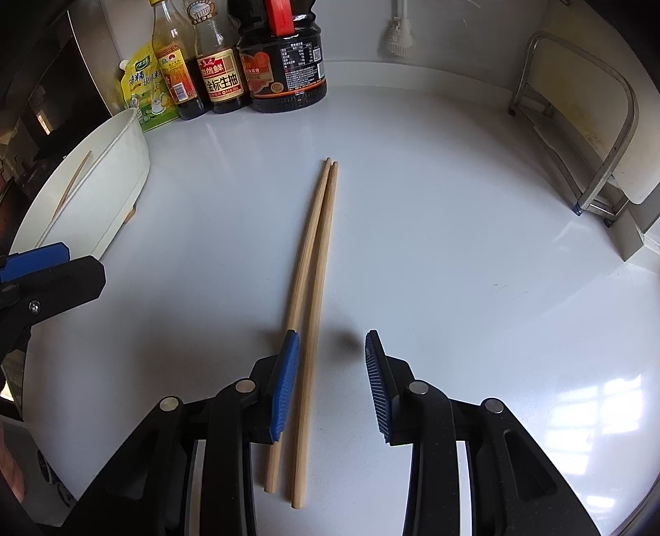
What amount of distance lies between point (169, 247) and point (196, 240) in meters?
0.028

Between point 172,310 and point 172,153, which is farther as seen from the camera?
point 172,153

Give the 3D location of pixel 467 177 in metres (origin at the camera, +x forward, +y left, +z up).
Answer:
(0.187, -0.119, 0.091)

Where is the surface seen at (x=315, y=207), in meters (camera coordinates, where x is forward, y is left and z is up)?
(0.172, 0.011, 0.051)

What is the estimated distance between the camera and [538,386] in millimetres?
109

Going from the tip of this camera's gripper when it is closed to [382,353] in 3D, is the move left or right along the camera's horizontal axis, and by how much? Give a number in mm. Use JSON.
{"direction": "right", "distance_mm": 20}

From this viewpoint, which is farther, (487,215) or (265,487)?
(487,215)

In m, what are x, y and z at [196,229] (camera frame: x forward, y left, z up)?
(0.179, 0.107, 0.041)

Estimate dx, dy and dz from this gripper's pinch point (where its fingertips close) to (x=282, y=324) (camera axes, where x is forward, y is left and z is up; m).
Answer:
(0.012, 0.029, 0.012)

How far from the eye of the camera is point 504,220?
16.5 cm

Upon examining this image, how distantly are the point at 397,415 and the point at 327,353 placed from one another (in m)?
0.065

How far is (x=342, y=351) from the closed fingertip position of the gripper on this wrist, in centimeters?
0.6

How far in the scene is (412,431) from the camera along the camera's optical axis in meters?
0.067

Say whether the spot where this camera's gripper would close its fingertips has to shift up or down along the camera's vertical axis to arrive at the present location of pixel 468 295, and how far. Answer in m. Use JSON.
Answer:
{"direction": "up", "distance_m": 0.028}

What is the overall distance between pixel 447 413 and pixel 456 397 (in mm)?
65

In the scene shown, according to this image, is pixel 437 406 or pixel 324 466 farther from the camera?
pixel 324 466

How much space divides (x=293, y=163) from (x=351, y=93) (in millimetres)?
177

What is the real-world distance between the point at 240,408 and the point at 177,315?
111mm

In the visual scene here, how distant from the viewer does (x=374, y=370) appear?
3.81 inches

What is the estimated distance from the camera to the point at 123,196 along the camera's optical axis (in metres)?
0.175

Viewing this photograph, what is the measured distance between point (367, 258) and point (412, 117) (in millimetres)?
205

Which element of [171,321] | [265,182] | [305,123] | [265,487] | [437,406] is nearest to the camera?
[437,406]

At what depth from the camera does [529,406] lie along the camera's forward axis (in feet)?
0.342

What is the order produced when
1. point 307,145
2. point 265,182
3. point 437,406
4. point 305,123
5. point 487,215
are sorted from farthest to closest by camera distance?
1. point 305,123
2. point 307,145
3. point 265,182
4. point 487,215
5. point 437,406

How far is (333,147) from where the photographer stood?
212 millimetres

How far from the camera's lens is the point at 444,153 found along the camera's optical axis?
203mm

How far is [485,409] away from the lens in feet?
0.206
